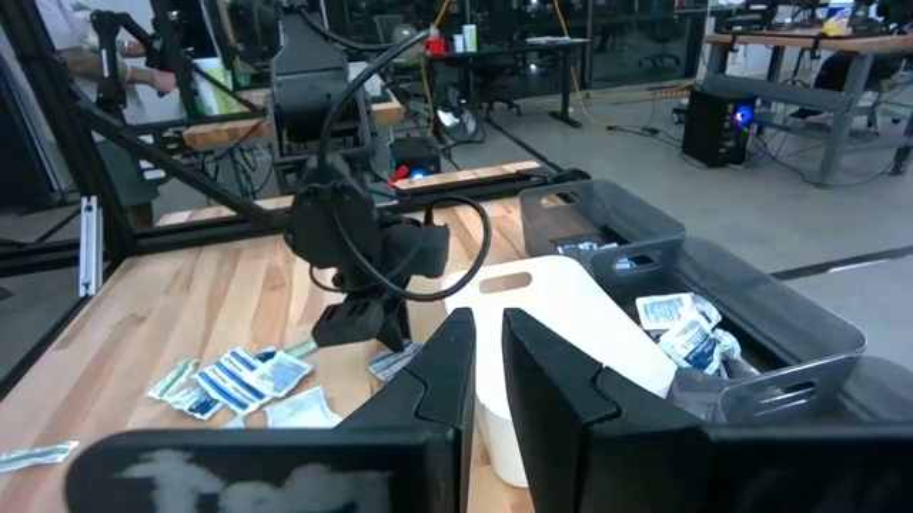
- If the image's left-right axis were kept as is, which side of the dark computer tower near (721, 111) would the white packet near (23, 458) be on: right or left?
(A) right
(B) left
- (B)
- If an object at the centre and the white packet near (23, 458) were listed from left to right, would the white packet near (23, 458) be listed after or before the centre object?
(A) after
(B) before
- (B)
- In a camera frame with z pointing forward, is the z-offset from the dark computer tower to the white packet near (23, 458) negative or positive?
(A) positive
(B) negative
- (B)
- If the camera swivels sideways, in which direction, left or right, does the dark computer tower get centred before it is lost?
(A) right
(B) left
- (A)
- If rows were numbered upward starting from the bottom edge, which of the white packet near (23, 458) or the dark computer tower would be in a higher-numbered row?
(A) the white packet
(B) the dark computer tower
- (B)
